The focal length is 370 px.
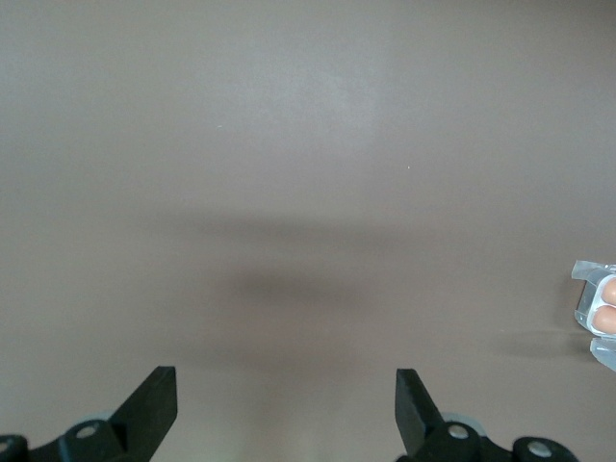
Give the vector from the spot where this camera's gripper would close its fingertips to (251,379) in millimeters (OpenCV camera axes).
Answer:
(-87, 175, 446)

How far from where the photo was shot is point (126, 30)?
0.493 metres

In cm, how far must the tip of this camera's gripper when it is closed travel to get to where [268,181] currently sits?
40.4

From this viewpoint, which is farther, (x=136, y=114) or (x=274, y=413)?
(x=274, y=413)

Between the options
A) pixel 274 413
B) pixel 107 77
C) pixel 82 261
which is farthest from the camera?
pixel 274 413

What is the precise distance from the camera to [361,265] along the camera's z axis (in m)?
0.570

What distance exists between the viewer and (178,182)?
53.8cm

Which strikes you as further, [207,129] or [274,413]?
[274,413]

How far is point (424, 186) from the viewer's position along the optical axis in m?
0.545

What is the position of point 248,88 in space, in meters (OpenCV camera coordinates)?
(-0.086, -0.202, 0.512)

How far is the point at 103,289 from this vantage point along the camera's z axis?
1.877ft

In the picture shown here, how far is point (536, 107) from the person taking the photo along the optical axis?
20.57 inches

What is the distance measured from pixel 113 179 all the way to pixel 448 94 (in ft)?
1.611

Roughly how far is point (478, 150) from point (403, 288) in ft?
0.757

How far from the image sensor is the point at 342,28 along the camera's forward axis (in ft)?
1.628

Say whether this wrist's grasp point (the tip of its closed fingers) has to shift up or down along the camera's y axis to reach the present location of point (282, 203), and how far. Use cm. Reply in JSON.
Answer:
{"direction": "up", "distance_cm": 10.9}

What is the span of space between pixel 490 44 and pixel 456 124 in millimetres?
112

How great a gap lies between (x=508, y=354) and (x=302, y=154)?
18.28 inches

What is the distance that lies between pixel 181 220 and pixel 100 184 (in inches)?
4.96

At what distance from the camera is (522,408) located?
24.81 inches

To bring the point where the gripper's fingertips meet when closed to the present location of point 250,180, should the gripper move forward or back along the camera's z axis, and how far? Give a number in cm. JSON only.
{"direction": "forward", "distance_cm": 37.5}

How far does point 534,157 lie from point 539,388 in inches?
15.17

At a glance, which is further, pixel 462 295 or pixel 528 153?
pixel 462 295

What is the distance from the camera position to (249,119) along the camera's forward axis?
52.1cm

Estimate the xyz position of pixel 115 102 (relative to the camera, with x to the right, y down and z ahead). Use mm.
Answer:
(-272, -184, 513)

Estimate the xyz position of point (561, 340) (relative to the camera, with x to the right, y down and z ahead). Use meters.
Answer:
(0.409, 0.172, 0.604)

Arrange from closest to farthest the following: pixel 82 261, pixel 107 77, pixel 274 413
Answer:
pixel 107 77 < pixel 82 261 < pixel 274 413
